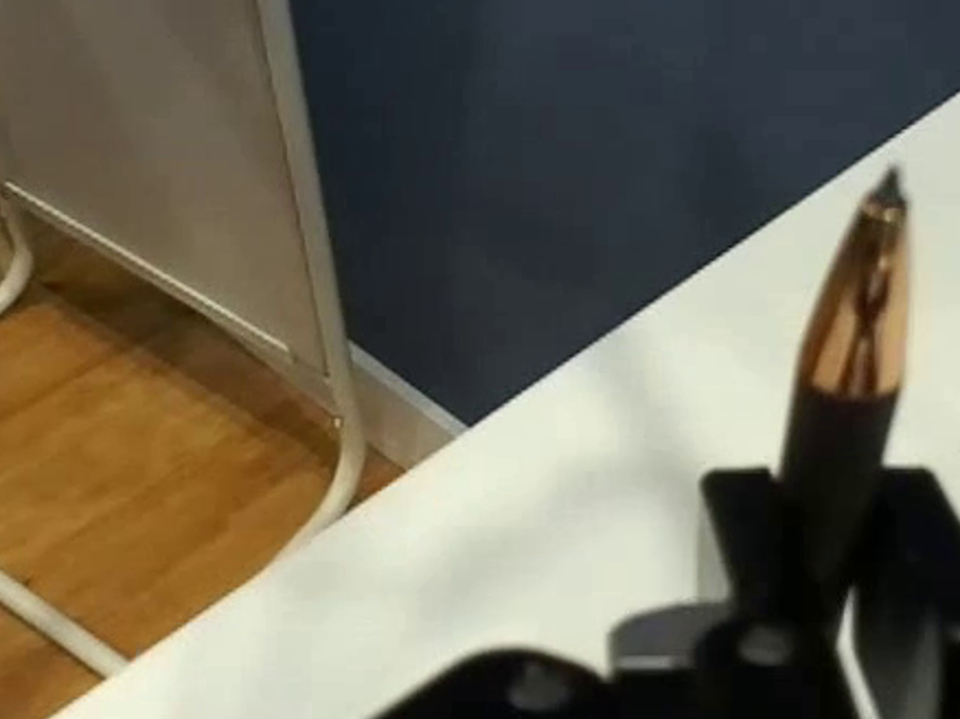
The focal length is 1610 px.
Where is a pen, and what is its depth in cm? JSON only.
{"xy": [851, 329], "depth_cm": 15.3}
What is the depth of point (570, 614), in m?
0.277
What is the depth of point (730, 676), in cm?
12.3
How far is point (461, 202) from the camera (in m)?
1.124
